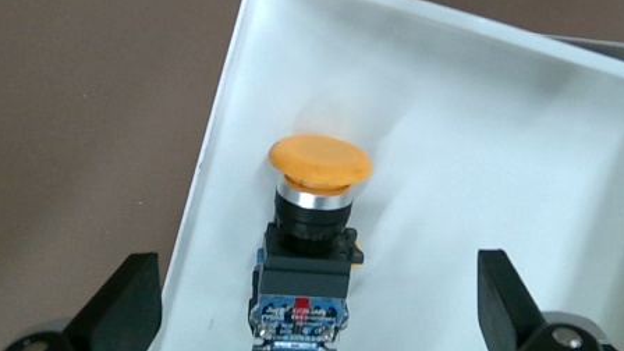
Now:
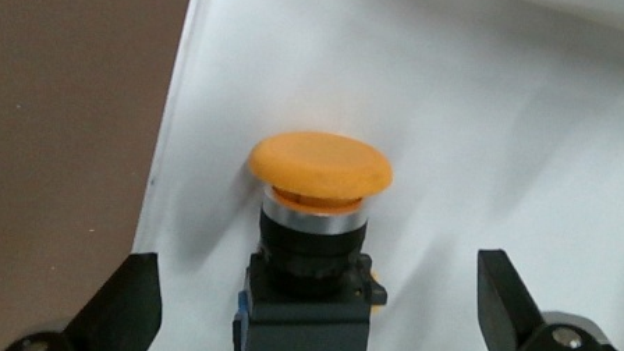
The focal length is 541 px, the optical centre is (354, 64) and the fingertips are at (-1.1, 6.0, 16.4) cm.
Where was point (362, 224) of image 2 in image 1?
[348, 204]
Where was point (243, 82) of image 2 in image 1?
[269, 96]
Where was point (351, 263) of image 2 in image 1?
[339, 232]
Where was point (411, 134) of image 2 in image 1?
[392, 140]
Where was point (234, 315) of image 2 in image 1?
[254, 267]
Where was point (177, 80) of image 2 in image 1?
[220, 93]
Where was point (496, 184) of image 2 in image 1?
[460, 182]
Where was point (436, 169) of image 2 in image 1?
[411, 167]
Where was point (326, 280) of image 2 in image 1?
[319, 242]
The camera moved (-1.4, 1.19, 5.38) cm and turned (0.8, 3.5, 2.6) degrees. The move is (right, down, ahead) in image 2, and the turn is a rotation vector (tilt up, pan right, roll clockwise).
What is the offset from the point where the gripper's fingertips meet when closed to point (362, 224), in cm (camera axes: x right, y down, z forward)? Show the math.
In image 1: (348, 204)
Lens distortion: small
With the camera's turn undone = (348, 204) rotated by (-0.8, -3.5, -2.6) degrees = (321, 213)
Shift in x = 321 − 362 = -41 px
Pixels from centre = 321 − 354 = -33 px
Depth = (focal length × move right − pixels from centre × move ahead) ÷ shift = (541 × (-1.4) − (-33) × 5.38) ÷ (-41) = (-757.4 − (-177.54)) ÷ (-41) = -579.86 ÷ (-41) = 14.1 cm
Right of the camera = (x − centre x) × depth ÷ focal length = (362 − 354) × 14.1 ÷ 541 = 0.2 cm
Down from the camera = (y − centre y) × depth ÷ focal length = (224 − 64) × 14.1 ÷ 541 = 4.2 cm
Offset = (right, down, depth) − fingertips = (0.2, 4.2, 14.1) − (-1.1, 6.0, 16.4) = (1.3, -1.8, -2.3) cm
Would the fingertips close on that exact spot? no
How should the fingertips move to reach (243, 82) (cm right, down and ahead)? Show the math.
In image 1: (269, 96)
Lens distortion: small
With the camera's turn undone = (269, 96) rotated by (-0.8, -3.5, -2.6) degrees = (236, 109)
Shift in y = 109 − 82 = 27 px
Pixels from centre = 109 − 64 = 45 px
Depth = (focal length × move down − pixels from centre × move ahead) ÷ shift = (541 × 1.19 − 45 × 5.38) ÷ 27 = (643.79 − 242.1) ÷ 27 = 401.69 ÷ 27 = 14.9 cm
Right of the camera = (x − centre x) × depth ÷ focal length = (243 − 354) × 14.9 ÷ 541 = -3.1 cm
Down from the camera = (y − centre y) × depth ÷ focal length = (82 − 64) × 14.9 ÷ 541 = 0.5 cm
Offset = (right, down, depth) − fingertips = (-3.1, 0.5, 14.9) − (-1.1, 6.0, 16.4) = (-2.0, -5.5, -1.5) cm
Would the fingertips close on that exact spot? no
